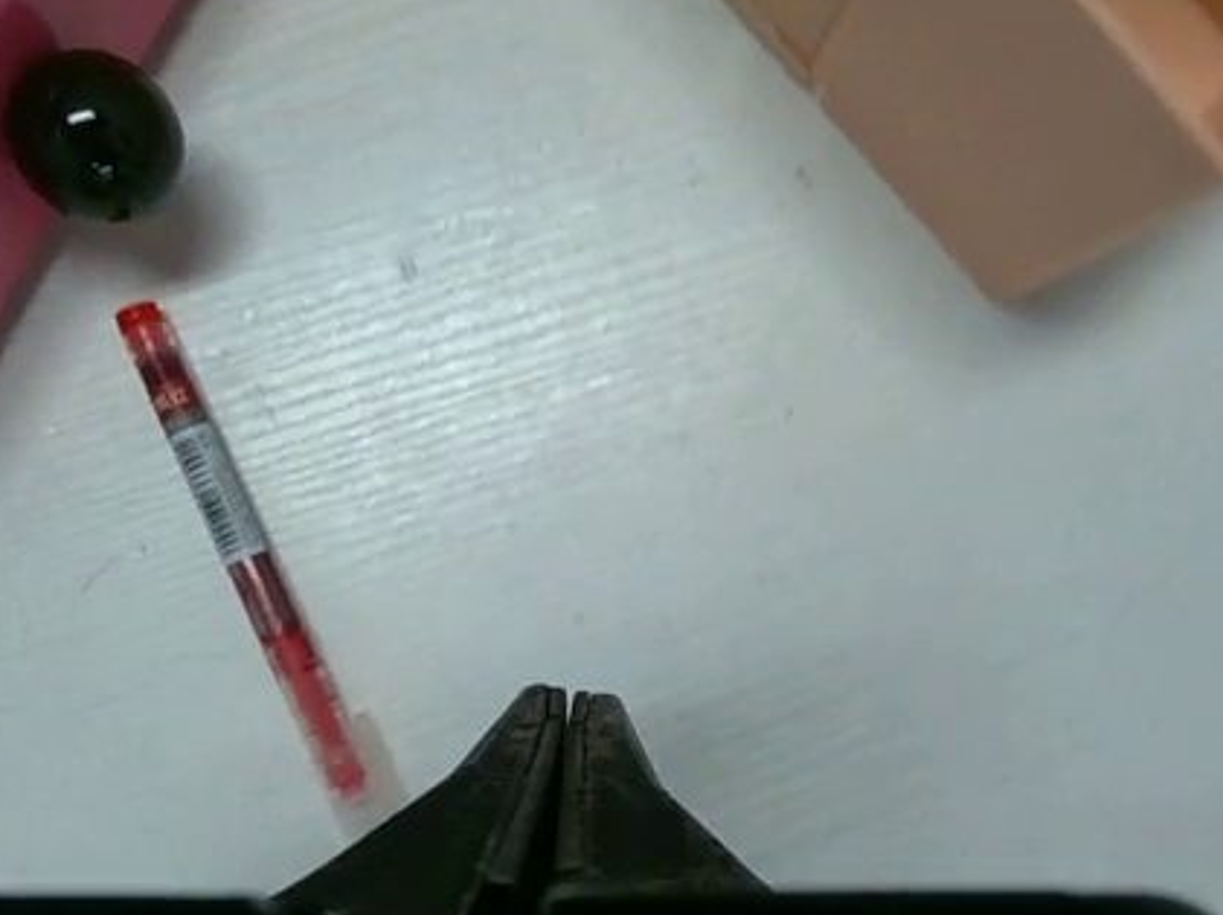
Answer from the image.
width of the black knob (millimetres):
29
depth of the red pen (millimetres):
240
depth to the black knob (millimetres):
202
